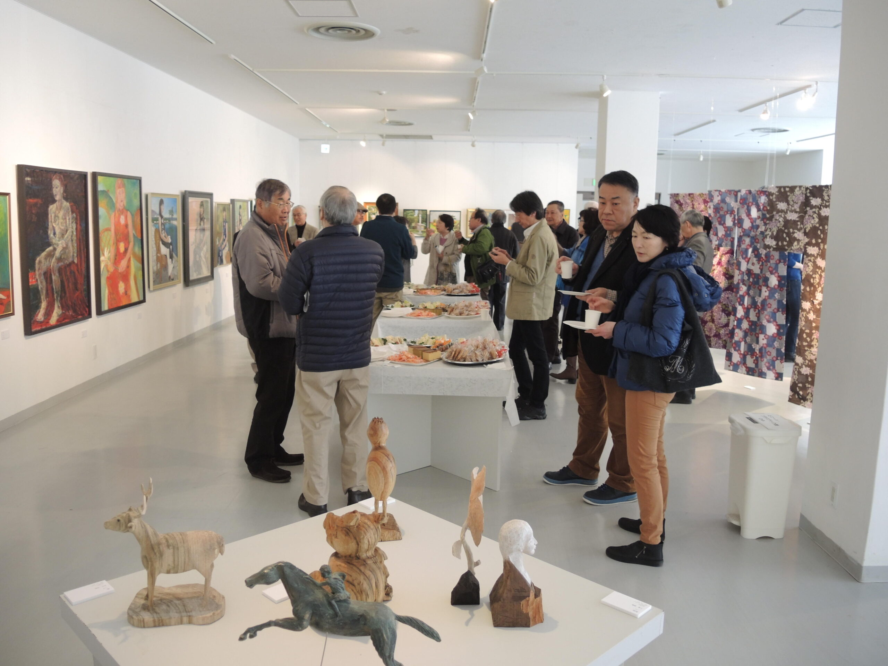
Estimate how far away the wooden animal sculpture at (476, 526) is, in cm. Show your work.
Edges: (473, 468), (466, 605)
True span ≈ 30.0 cm
Span in pixels = √((473 - 466)² + (605 - 468)²) = 137 px
Focal length ≈ 720 px
Depth = focal length × true span / span in pixels = 720 × 30.0 / 137 = 157.7 cm
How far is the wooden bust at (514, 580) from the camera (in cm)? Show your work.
Edges: (508, 521), (518, 627)
True span ≈ 22.3 cm
Span in pixels = √((518 - 508)² + (627 - 521)²) = 106 px
Depth = focal length × true span / span in pixels = 720 × 22.3 / 106 = 151.5 cm
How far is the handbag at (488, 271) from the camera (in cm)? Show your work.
Edges: (496, 262), (480, 288)
True span ≈ 34.0 cm
Span in pixels = √((496 - 480)² + (288 - 262)²) = 31 px
Depth = focal length × true span / span in pixels = 720 × 34.0 / 31 = 789.7 cm
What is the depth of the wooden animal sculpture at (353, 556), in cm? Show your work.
Edges: (354, 510), (367, 601)
True span ≈ 19.9 cm
Span in pixels = √((367 - 354)² + (601 - 510)²) = 92 px
Depth = focal length × true span / span in pixels = 720 × 19.9 / 92 = 155.7 cm
